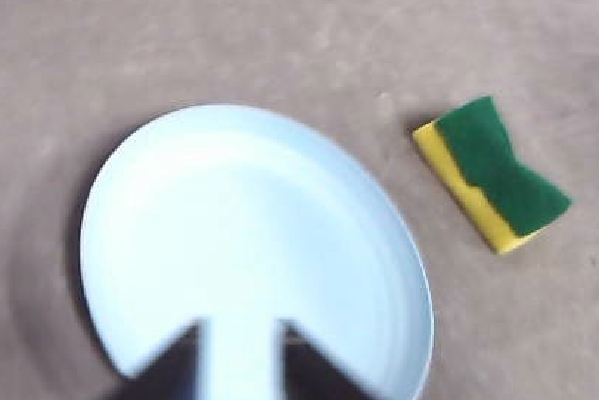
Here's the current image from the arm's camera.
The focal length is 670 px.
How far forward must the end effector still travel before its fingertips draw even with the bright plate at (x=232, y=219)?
Approximately 23.8cm
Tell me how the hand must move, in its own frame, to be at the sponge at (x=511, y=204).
Right 17.8cm; down 8.3cm; forward 30.2cm
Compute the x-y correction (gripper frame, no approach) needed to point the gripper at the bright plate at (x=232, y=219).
Left 0.5cm; down 6.8cm
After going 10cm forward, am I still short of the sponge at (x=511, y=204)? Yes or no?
Yes
